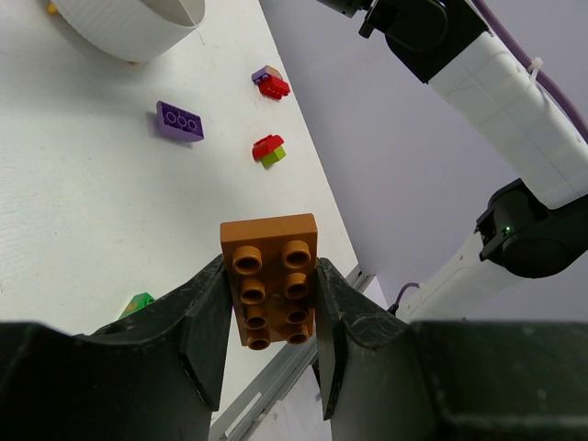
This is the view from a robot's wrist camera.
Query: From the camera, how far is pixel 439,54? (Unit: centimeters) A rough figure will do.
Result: Estimated at 28 cm.
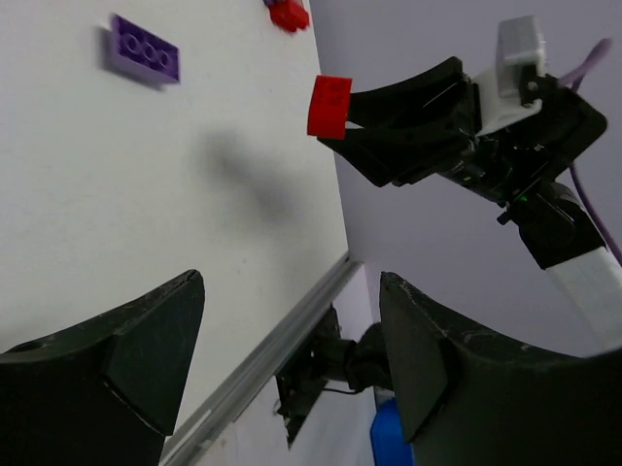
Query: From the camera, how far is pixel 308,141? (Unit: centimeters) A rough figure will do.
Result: Estimated at 62 cm.
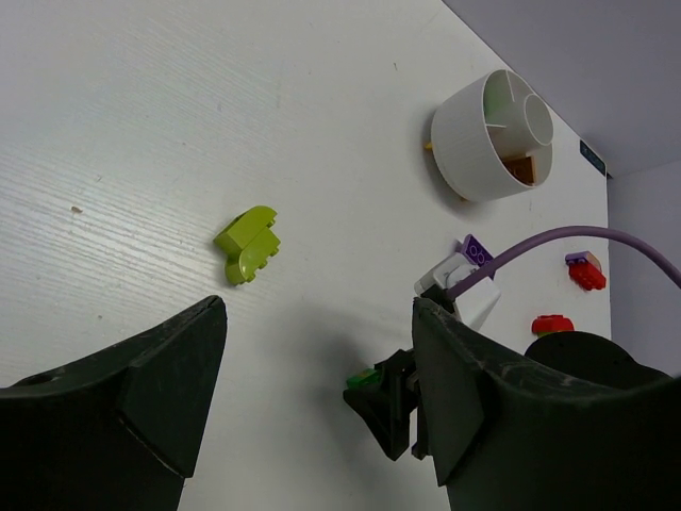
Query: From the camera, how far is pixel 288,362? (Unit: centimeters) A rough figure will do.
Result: Estimated at 38 cm.
